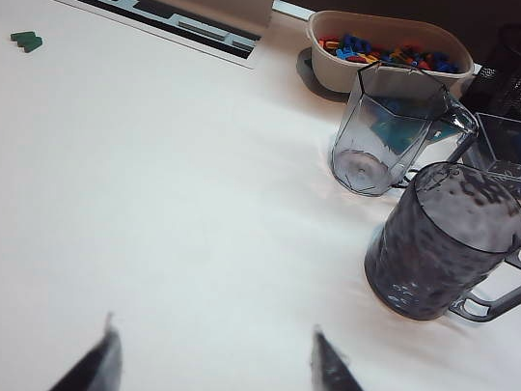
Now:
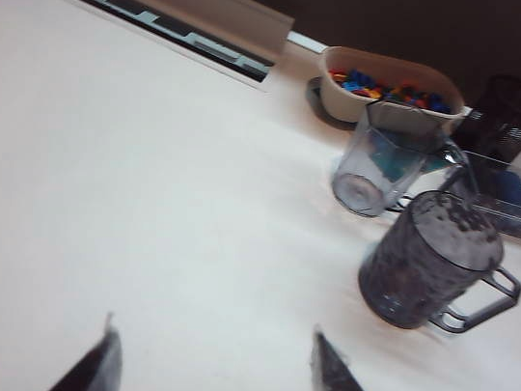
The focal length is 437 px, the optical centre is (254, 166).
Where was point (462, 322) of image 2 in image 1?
[487, 309]
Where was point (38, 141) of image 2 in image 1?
[0, 146]
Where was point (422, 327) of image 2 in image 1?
[442, 317]
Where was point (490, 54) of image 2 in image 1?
[499, 2]
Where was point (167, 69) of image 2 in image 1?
[143, 54]
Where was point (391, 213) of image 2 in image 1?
[398, 190]
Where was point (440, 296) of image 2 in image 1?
[457, 284]
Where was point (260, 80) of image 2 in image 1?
[245, 56]
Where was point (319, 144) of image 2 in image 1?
[315, 120]
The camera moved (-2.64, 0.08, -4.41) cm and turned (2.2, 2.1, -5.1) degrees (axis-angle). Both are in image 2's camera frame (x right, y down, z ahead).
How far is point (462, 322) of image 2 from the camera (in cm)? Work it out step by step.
Same point in image 1: (487, 309)
Lens distortion: small
Without the rotation = (487, 309) rotated by (-2.2, -2.1, 5.1) degrees = (456, 344)
Parallax in y = 344 − 322 = 22 px
Pixels from centre = 344 − 166 = 178 px
Depth = (focal length × move down − pixels from centre × move ahead) ÷ parallax = (437 × 0.08 − 178 × (-4.41)) ÷ 22 = (34.96 − (-784.98)) ÷ 22 = 819.94 ÷ 22 = 37.3 cm
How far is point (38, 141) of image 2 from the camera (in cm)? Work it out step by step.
Same point in image 1: (0, 146)
Lens distortion: small
Without the rotation = (0, 146) rotated by (-2.2, -2.1, 5.1) degrees = (-19, 139)
Parallax in x = -19 − 38 = -57 px
Pixels from centre = -19 − 254 = -273 px
Depth = (focal length × move right − pixels from centre × move ahead) ÷ parallax = (437 × (-2.64) − (-273) × (-4.41)) ÷ (-57) = (-1153.68 − 1203.93) ÷ (-57) = -2357.61 ÷ (-57) = 41.4 cm
